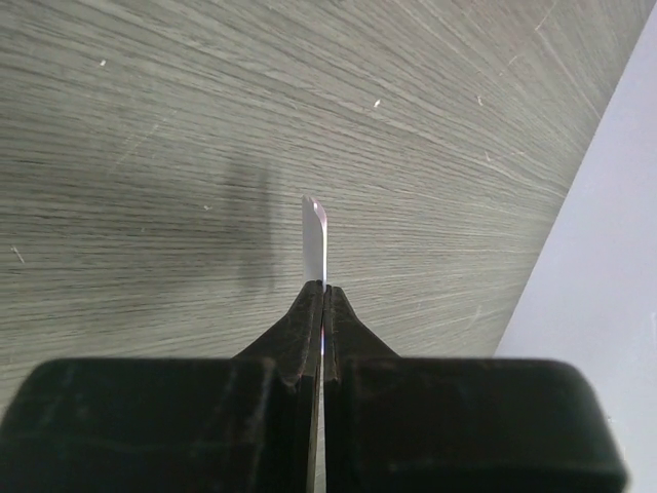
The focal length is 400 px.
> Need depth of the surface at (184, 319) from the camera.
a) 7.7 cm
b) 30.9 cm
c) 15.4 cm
c)
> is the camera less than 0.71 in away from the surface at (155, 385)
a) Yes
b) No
b)
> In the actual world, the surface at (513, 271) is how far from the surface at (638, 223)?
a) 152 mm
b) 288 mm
a)
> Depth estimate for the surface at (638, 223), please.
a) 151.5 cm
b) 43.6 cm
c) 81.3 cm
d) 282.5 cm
b)
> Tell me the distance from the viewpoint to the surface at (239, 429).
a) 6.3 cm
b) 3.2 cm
b)
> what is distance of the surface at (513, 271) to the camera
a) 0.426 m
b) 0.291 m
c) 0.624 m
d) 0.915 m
a)
